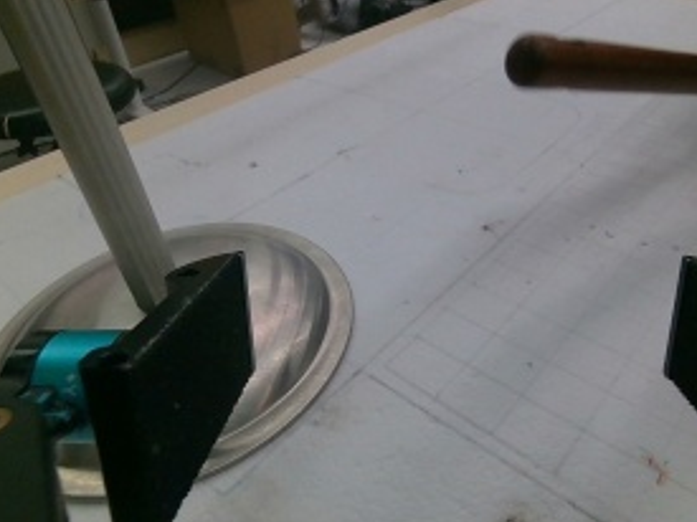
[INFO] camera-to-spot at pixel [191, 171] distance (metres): 0.35
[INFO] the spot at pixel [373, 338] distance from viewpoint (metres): 0.22
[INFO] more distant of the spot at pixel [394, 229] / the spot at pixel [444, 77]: spot at pixel [444, 77]
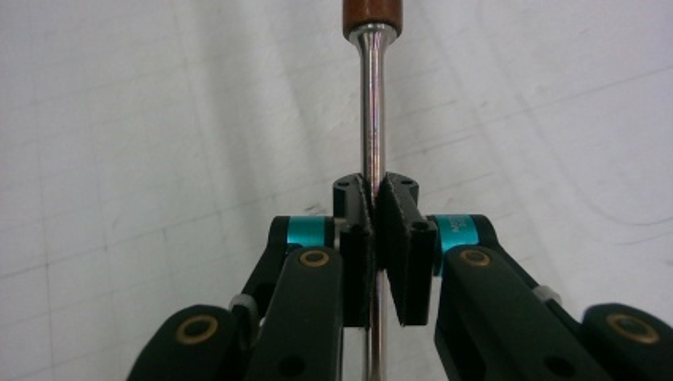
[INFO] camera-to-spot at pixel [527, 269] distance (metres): 0.14
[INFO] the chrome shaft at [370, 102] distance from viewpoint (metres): 0.11
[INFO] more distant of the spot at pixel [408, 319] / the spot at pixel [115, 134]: spot at pixel [115, 134]
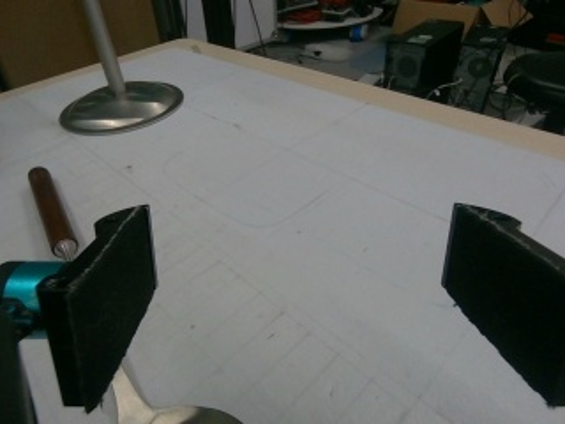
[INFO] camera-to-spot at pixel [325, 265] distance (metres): 0.25
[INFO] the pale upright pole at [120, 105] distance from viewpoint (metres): 0.43
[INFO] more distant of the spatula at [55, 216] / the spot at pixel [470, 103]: spot at pixel [470, 103]
